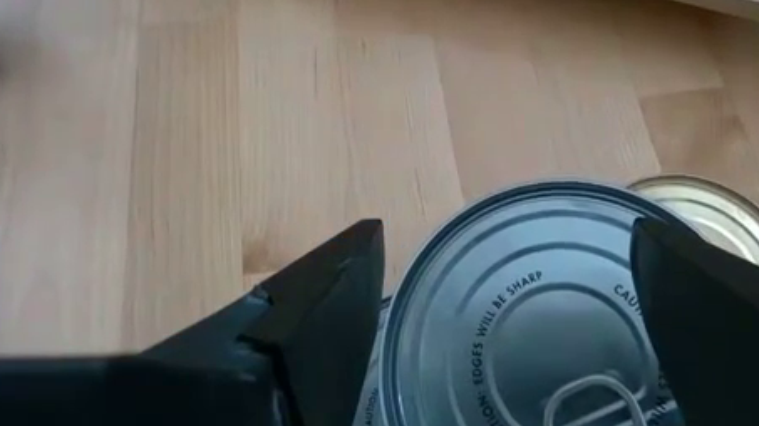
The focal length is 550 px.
Depth-wise, along the approach, the gold lid at (726, 227) lies in front of the fingers by 8 cm.
The lateral correction needed for the gold lid at (726, 227) is to the right.
